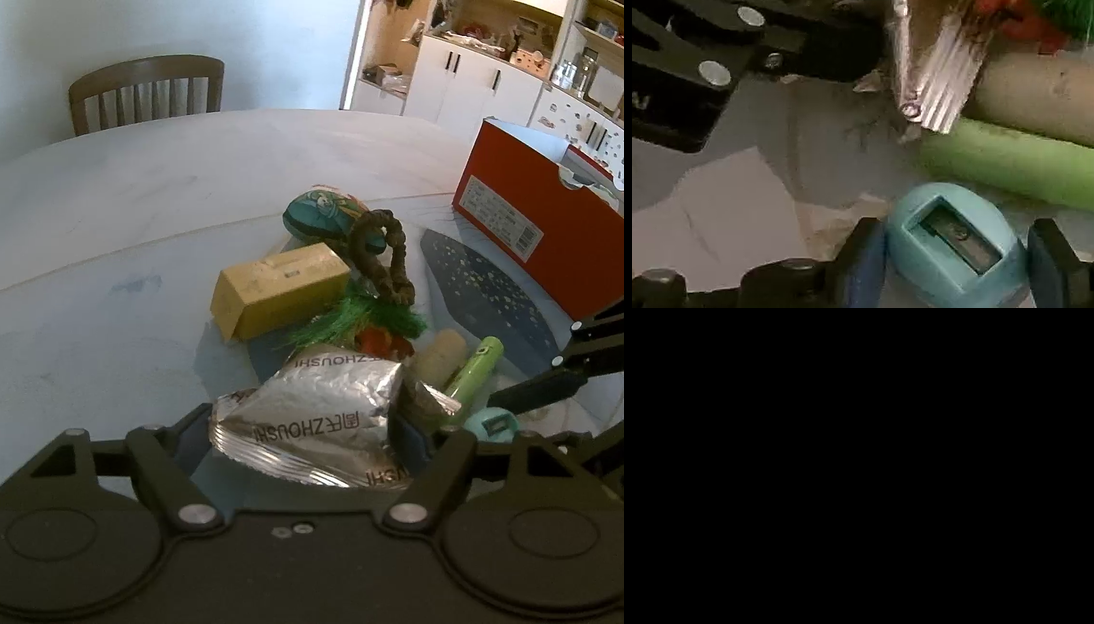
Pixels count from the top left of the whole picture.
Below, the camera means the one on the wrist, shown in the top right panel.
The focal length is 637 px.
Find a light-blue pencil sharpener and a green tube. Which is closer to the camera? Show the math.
Light-blue pencil sharpener: at (956, 264), depth ≈ 12.6 cm
Green tube: at (1065, 179), depth ≈ 16.6 cm
Compare the depths: 12.6 < 16.6
Closer: light-blue pencil sharpener
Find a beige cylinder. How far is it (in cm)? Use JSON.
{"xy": [1065, 98], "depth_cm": 17.3}
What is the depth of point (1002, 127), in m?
0.176
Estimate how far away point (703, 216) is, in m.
0.183
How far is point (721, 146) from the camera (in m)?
0.193
